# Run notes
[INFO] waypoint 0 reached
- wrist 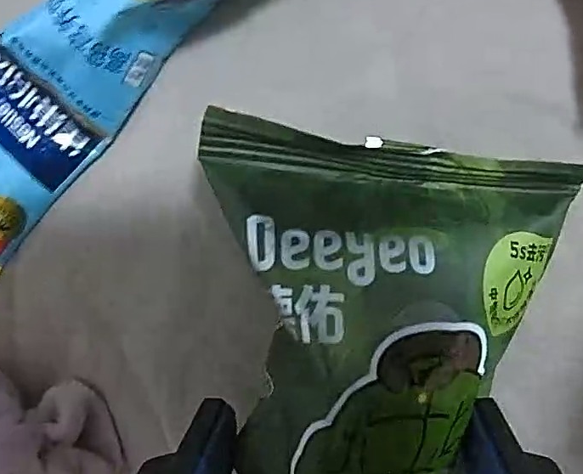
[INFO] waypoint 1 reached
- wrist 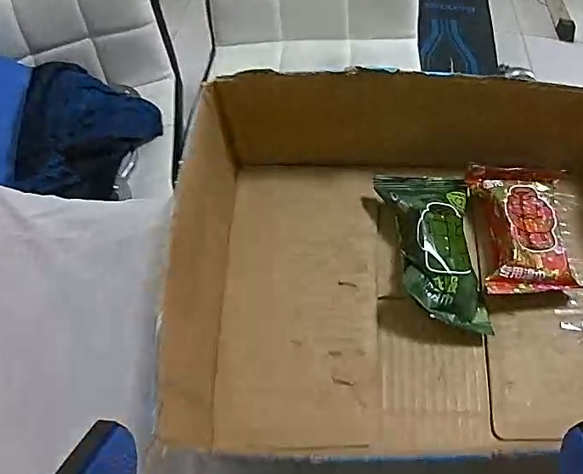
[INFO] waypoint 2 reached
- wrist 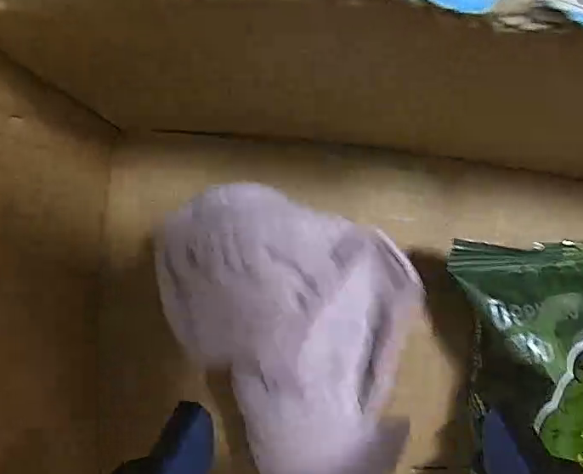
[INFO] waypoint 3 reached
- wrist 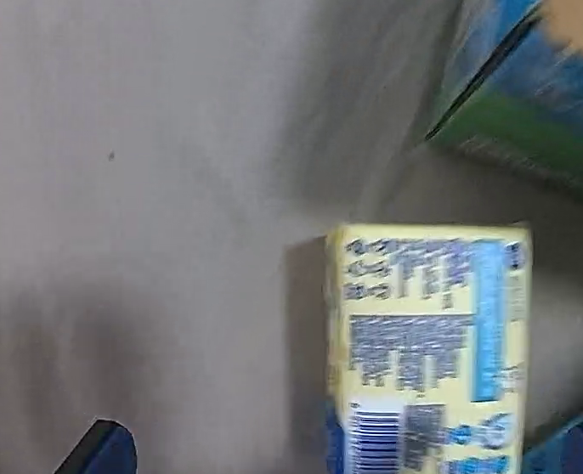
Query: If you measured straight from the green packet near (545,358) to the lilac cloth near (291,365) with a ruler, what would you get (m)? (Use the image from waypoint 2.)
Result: About 0.077 metres
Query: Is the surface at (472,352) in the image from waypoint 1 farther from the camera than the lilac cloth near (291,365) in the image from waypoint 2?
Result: Yes
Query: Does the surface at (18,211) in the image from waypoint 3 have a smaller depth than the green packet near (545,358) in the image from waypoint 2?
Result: No
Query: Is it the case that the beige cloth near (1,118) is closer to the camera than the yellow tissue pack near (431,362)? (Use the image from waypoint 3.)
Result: No
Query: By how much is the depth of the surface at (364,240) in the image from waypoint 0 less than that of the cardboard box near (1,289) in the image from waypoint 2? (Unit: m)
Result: 0.037 metres
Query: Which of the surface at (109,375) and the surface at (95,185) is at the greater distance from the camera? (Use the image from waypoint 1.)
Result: The surface at (95,185)
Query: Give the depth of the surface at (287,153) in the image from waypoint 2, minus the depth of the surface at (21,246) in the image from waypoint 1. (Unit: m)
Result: -0.256 metres
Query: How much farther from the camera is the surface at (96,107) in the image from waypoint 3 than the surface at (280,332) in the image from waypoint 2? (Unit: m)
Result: 0.057 metres
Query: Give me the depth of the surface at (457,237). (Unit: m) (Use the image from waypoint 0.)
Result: About 0.082 metres
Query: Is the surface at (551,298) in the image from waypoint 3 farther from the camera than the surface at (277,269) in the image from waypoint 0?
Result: Yes
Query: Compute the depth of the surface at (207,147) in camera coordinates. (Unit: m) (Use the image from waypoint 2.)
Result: About 0.177 metres
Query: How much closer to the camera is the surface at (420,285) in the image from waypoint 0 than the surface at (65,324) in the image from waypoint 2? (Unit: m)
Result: 0.072 metres
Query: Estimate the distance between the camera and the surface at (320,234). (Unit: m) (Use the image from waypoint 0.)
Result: About 0.083 metres
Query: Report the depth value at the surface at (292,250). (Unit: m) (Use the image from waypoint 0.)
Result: About 0.084 metres
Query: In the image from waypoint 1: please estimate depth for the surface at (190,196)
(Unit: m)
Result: About 0.347 metres
